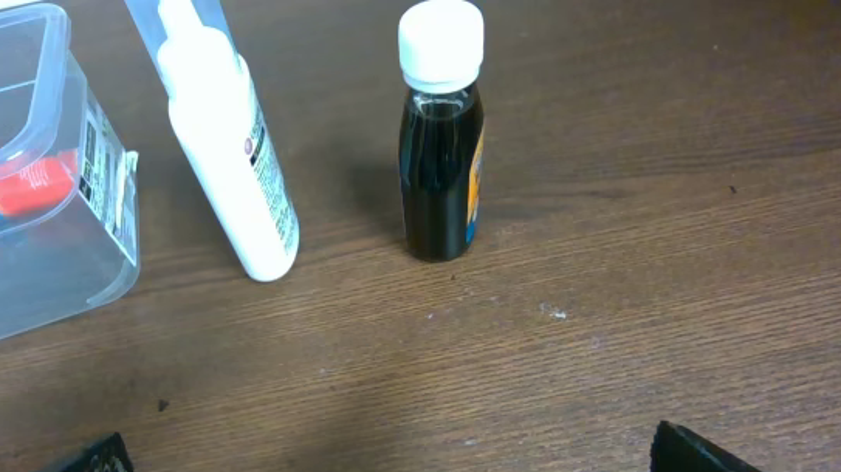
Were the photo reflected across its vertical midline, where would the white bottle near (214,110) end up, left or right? right
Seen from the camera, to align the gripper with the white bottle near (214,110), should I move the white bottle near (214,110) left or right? right
